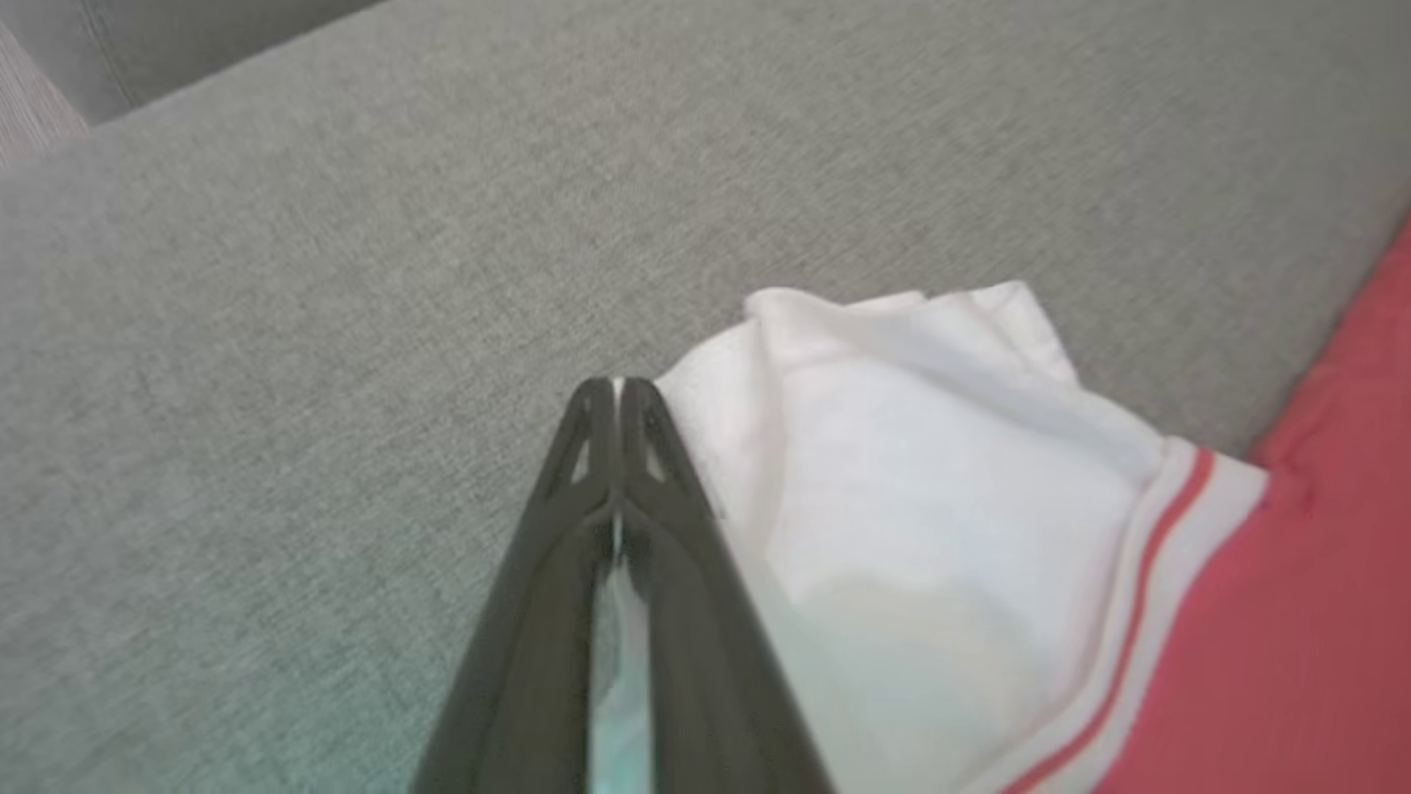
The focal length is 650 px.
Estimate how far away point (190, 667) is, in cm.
9.9
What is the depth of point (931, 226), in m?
0.140
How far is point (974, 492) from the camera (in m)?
0.113
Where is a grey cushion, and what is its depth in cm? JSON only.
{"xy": [921, 65], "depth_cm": 15.7}
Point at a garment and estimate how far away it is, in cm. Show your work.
Position in the image: (974, 525)
Edges: (693, 350), (1138, 699)
Span in the image = sqrt((1138 - 693)^2 + (699 - 350)^2) = 566 px
True span: about 9.7 cm
Depth = focal length * true span / span in the image = 650 * 9.7 / 566 = 11.1 cm
